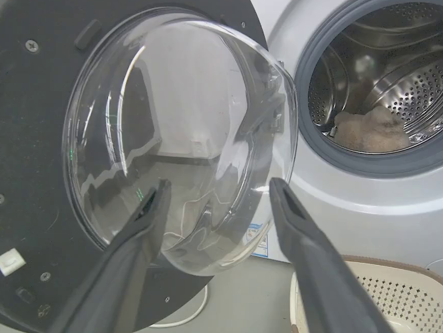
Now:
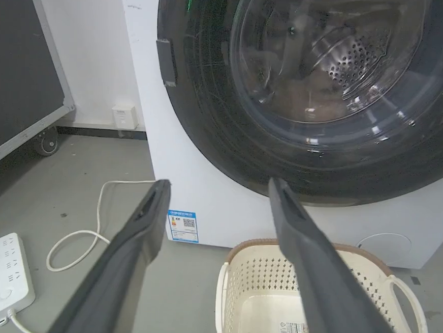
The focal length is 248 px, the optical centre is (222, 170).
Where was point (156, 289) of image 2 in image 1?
[231, 294]
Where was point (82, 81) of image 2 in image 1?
[169, 118]
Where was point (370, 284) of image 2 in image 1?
[437, 305]
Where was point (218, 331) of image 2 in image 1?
[292, 322]
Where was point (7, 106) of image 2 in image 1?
hidden
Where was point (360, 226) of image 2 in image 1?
[427, 250]
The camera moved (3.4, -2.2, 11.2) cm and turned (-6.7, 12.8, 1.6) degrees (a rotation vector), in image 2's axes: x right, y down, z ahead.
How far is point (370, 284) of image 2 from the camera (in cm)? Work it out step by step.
In image 1: (437, 305)
Lens distortion: too large to triangulate
Depth ≈ 45.3 cm
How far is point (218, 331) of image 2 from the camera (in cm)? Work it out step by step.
In image 1: (292, 322)
Lens distortion: small
Corrected for the turn = (292, 322) rotated by (6.7, -12.8, -1.6) degrees = (236, 279)
Disparity in y = 279 - 331 = -52 px
Pixels from centre = 279 - 170 = 109 px
Depth = (focal length * move down - pixels from centre * move ahead) / disparity = (248 * (-2.2) - 109 * 11.2) / (-52) = (-545.6 - 1220.8) / (-52) = -1766.4 / (-52) = 34.0 cm
